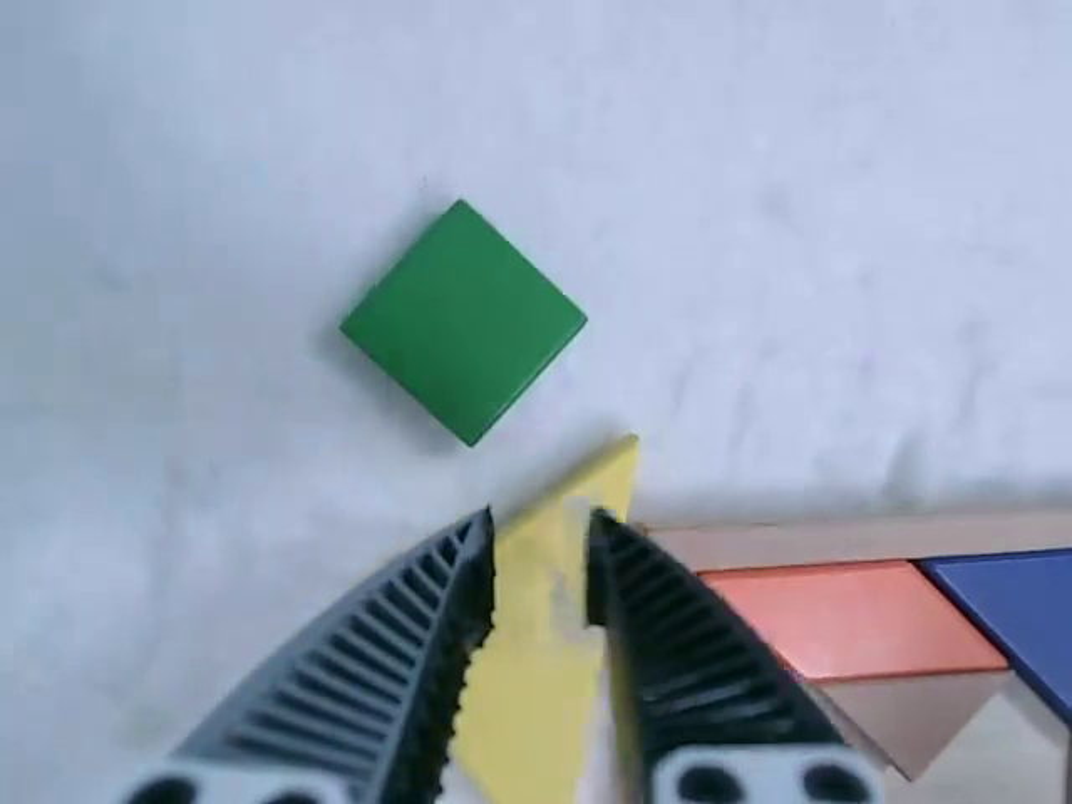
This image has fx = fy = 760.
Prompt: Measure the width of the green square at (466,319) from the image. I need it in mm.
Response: 35 millimeters

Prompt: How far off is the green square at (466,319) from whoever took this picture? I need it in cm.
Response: 14.6 centimeters

